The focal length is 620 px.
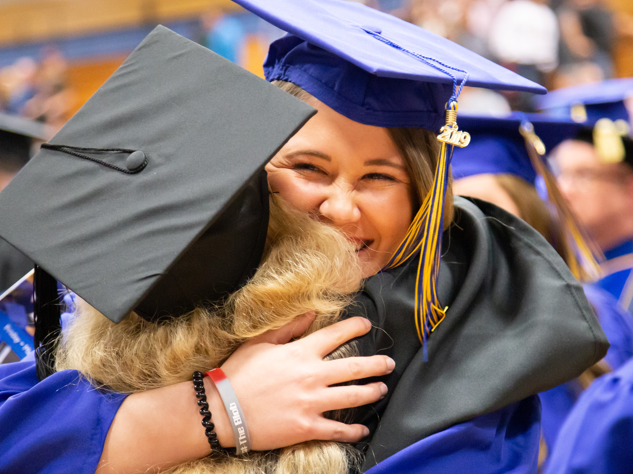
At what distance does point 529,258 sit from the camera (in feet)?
3.84

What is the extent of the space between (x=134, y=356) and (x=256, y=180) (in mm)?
356

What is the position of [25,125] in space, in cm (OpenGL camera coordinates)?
(-156, 60, -334)

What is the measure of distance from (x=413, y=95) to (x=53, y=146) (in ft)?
2.08

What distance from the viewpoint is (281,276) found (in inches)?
39.9

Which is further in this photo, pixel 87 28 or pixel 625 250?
pixel 87 28

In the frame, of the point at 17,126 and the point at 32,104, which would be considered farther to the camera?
the point at 32,104

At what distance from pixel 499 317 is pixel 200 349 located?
54 cm

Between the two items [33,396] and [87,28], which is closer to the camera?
[33,396]

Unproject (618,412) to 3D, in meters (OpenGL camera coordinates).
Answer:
(0.75, -0.43, -1.53)

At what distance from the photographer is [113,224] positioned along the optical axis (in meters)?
0.93

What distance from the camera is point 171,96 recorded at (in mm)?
1010

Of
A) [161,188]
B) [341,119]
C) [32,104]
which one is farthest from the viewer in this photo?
[32,104]

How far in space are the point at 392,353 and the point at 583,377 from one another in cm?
136

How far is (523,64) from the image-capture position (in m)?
6.15

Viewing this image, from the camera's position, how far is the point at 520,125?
2.00 meters

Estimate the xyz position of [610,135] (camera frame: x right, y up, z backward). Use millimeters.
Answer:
(1264, 437, -2657)

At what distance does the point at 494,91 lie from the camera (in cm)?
509

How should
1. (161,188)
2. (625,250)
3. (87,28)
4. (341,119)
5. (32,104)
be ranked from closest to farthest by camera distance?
(161,188), (341,119), (625,250), (32,104), (87,28)

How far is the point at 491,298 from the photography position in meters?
1.17

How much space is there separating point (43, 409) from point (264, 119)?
0.60m

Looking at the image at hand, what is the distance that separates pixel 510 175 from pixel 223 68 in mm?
1294

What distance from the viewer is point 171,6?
11.9 m
